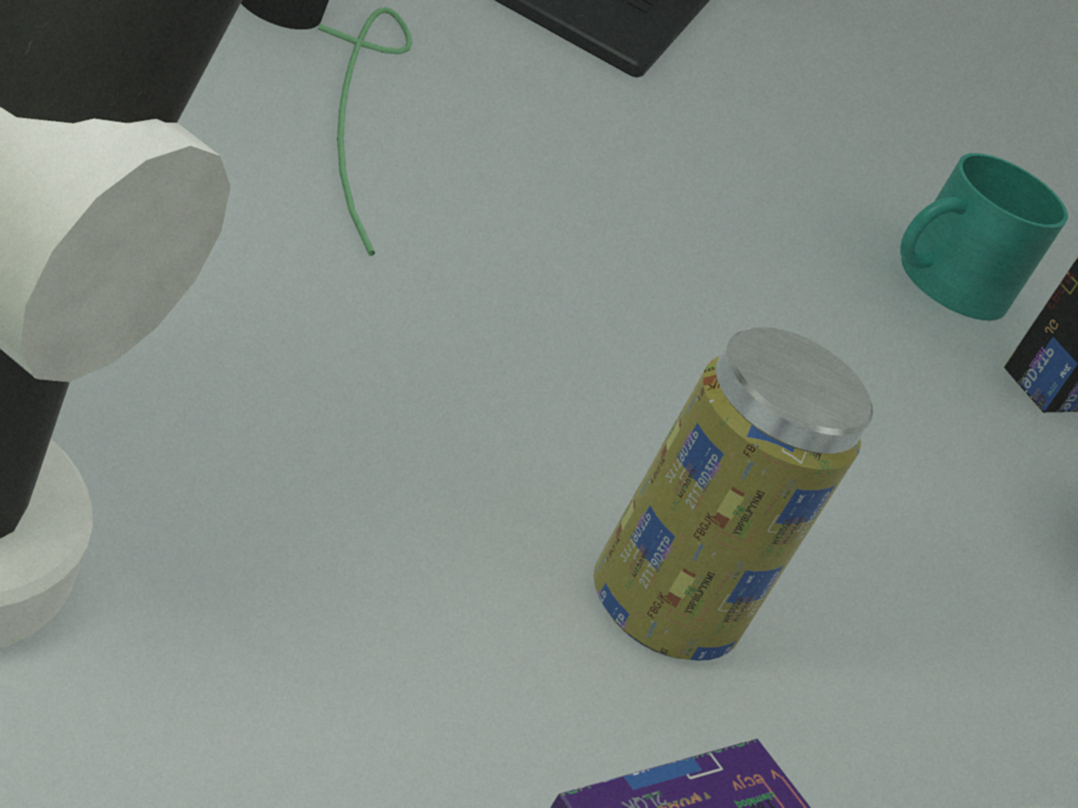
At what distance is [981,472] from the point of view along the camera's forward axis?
48.45 inches

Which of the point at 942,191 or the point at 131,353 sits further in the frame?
the point at 942,191

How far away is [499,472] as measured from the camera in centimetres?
104.1

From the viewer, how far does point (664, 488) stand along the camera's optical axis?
94.3 centimetres

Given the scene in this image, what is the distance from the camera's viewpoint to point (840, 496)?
1.149 m

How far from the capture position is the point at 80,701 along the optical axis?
81.6cm

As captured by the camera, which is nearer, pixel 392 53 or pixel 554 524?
pixel 554 524

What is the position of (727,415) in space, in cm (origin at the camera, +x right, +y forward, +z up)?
(8.4, 90.9, -0.5)

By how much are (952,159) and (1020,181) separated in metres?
0.178

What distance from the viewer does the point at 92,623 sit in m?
0.851

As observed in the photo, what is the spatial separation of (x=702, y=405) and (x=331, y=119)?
42.4 centimetres

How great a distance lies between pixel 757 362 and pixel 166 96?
323mm

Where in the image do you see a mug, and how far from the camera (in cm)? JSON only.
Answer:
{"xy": [982, 237], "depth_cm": 134.9}

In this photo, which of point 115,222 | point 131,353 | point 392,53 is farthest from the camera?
point 392,53

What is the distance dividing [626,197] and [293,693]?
1.806 feet

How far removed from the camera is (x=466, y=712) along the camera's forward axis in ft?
2.945

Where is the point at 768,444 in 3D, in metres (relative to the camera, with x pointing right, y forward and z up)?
(0.102, 0.902, -0.018)

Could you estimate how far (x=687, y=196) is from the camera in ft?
4.455
